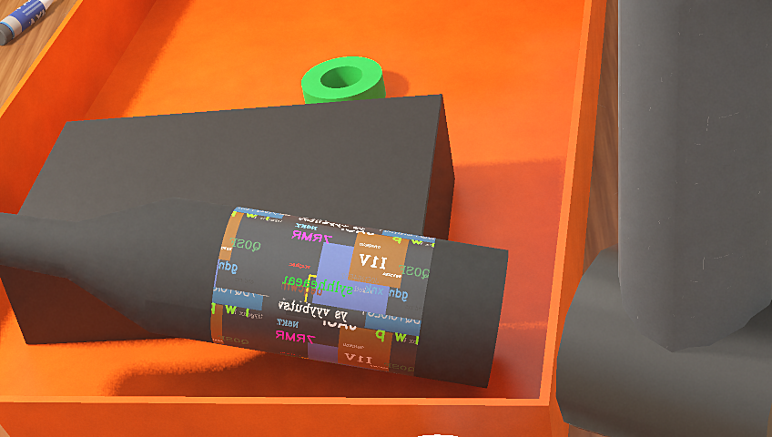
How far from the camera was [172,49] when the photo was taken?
1.174 m

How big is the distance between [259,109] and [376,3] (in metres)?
0.284

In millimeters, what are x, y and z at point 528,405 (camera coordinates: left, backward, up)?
(-67, -667, -88)

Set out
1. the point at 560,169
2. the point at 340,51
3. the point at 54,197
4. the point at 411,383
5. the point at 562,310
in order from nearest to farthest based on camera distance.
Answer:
the point at 562,310, the point at 411,383, the point at 54,197, the point at 560,169, the point at 340,51

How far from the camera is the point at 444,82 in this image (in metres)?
1.064

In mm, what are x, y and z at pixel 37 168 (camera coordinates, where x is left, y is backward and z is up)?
(251, -1025, 36)

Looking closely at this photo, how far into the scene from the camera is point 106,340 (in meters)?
0.870

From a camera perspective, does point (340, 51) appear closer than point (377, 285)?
No

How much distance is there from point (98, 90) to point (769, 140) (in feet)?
2.535

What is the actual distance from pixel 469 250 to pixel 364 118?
17.8 centimetres

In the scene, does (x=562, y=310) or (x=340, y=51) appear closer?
(x=562, y=310)

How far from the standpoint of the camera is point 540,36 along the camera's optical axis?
109.9cm

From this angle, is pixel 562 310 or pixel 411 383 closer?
pixel 562 310

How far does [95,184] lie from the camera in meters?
0.891

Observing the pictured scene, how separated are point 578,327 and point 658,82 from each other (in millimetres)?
102

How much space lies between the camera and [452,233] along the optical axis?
90.8cm

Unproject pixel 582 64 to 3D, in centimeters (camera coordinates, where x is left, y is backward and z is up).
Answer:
(-12.6, -91.4, 9.9)

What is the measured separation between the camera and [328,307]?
2.431 ft

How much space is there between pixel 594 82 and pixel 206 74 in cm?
32.2

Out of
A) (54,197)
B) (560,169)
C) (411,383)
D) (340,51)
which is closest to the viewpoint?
(411,383)

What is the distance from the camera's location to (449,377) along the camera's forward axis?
29.82 inches

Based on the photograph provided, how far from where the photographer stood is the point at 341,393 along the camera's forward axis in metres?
0.801

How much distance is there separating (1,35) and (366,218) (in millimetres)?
542
